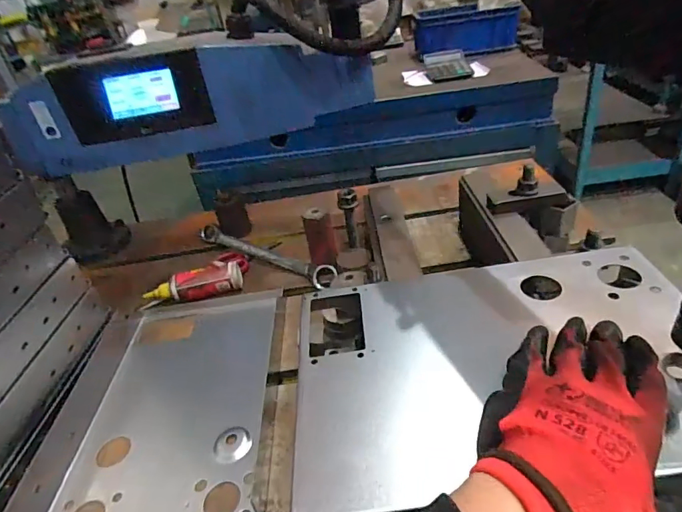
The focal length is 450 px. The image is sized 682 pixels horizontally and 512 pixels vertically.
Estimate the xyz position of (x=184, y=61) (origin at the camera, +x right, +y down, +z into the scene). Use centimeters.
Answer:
(-21.4, -26.7, 61.9)

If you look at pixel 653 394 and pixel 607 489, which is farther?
pixel 653 394

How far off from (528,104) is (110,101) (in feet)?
3.234

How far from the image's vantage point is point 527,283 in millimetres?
378

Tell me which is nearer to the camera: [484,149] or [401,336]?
[401,336]

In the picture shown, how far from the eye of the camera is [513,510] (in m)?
0.198

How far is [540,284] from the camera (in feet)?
1.230

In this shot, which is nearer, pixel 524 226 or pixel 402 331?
pixel 402 331

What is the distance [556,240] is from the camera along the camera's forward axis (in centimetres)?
55.8

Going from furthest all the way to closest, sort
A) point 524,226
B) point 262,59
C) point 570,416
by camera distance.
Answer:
point 262,59 → point 524,226 → point 570,416

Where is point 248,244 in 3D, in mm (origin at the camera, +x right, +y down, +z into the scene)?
(-145, -17, 711)

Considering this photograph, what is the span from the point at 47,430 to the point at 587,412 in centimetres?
47.7

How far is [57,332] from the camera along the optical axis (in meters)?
0.480

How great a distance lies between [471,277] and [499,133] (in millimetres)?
955

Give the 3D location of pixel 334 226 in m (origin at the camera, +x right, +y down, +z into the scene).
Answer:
(-0.008, -0.042, 0.633)

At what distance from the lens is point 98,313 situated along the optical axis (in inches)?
21.13

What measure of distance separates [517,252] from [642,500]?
0.311 meters

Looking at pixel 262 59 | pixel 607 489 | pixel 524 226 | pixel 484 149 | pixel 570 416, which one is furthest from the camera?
pixel 484 149

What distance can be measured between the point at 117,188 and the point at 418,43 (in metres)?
1.029

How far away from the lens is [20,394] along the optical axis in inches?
16.91

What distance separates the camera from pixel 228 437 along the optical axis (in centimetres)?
44.7

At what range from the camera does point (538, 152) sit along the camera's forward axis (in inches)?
47.63

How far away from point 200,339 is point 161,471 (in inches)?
6.76
